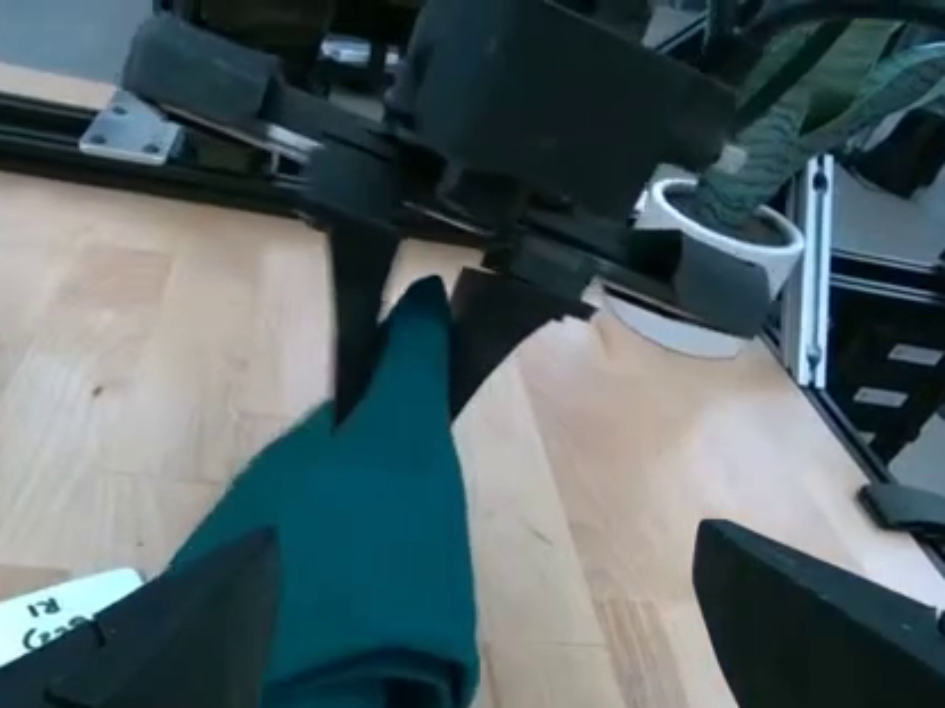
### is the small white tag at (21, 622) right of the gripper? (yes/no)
No.

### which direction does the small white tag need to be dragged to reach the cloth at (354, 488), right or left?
right

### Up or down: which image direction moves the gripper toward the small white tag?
down

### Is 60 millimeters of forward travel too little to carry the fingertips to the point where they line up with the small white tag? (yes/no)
Yes.

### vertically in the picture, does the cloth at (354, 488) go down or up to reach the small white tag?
down

